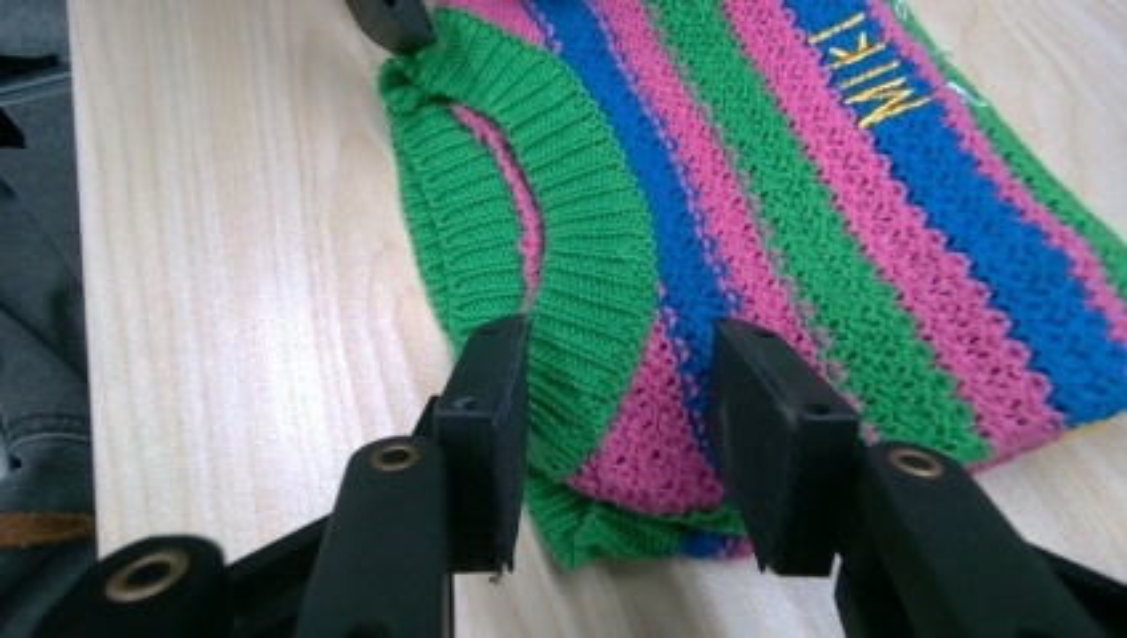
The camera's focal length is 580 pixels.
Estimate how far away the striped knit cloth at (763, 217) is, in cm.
10.8
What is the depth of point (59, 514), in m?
0.196
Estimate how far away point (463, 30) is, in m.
0.138
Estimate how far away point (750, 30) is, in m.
0.131
